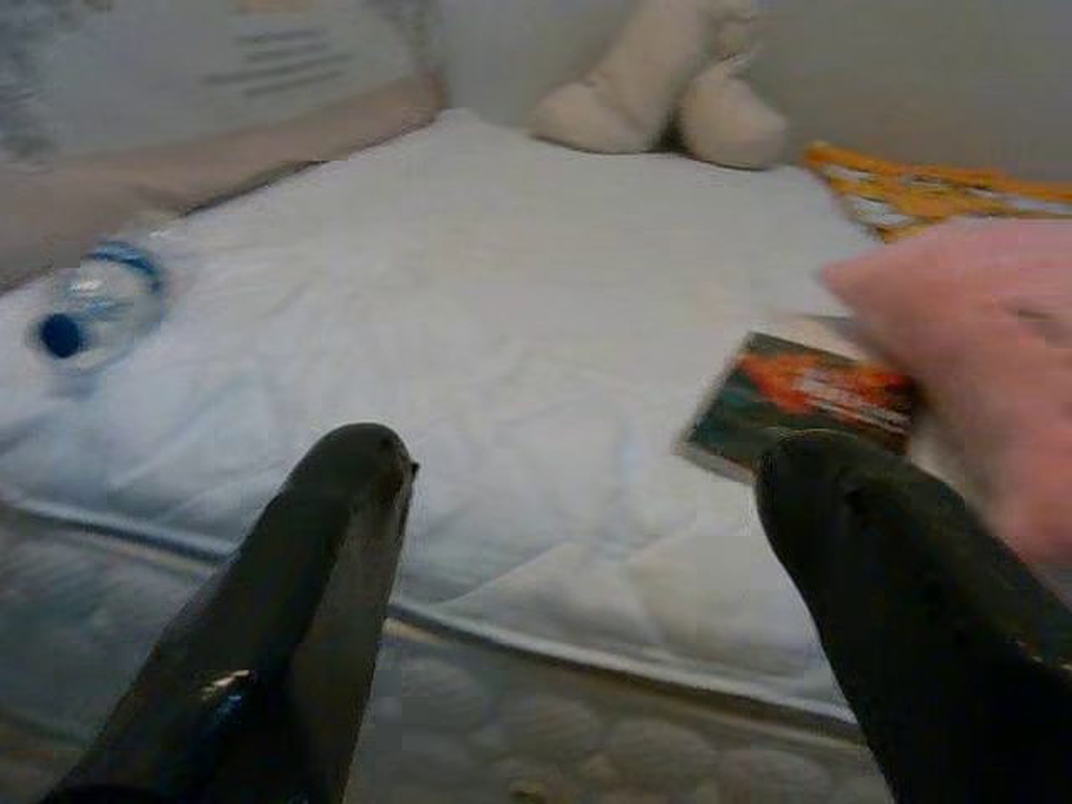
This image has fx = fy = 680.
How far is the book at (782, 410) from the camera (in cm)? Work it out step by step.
True size ≈ 14.6 cm
Opposite edges: (706, 398), (910, 431)
Apparent size = √((910 − 706)² + (431 − 398)²) = 207 px
Depth = focal length × true size / apparent size = 680 × 14.6 / 207 = 48.0 cm
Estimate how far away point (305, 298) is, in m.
0.592
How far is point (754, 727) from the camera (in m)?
0.385
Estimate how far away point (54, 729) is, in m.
0.541
